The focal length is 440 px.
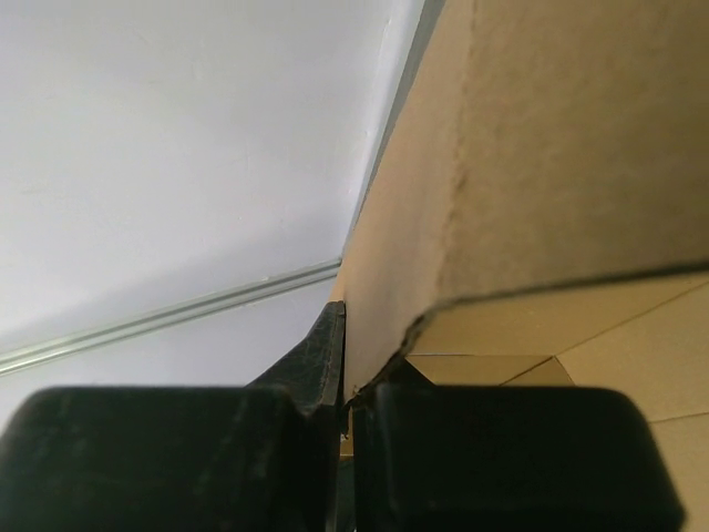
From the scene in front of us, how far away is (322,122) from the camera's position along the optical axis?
509 mm

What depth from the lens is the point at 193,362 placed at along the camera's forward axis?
2.560 feet

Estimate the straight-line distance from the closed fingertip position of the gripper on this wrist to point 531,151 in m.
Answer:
0.10

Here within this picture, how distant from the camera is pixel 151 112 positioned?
0.41m

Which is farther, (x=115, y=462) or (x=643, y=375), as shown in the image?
(x=643, y=375)

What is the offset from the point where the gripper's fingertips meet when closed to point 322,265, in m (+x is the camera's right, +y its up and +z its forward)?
(-0.064, 0.018, 0.730)

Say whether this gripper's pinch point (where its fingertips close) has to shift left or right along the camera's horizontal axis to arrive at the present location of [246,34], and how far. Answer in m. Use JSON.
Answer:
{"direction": "left", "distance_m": 0.092}

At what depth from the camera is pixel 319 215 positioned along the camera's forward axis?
2.311 feet

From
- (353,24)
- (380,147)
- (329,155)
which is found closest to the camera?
(353,24)

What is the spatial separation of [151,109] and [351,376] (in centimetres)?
40.6

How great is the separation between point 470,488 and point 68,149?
0.49m

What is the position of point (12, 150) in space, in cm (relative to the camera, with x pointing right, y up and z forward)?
(-31.1, 10.4, 38.8)

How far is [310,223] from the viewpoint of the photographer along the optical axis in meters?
0.72

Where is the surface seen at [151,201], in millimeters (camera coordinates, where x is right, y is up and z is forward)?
(-247, 77, 520)

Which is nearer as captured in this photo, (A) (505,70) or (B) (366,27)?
(A) (505,70)

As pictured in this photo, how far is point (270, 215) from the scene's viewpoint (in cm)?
65.0

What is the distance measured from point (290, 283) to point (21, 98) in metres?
0.56

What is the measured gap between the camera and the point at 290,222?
68.9 cm

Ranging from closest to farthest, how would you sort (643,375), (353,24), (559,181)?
(559,181) < (643,375) < (353,24)

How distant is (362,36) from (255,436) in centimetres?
45.3

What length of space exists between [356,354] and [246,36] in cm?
36.4

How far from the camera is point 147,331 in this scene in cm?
78.6

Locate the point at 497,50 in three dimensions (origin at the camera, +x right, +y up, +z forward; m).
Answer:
(0.021, 0.032, 0.065)

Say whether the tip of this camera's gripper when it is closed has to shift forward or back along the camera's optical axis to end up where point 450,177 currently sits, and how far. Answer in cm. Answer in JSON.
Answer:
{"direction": "back", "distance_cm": 9.0}

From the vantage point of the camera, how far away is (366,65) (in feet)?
1.49

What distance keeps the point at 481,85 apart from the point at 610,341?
0.25m
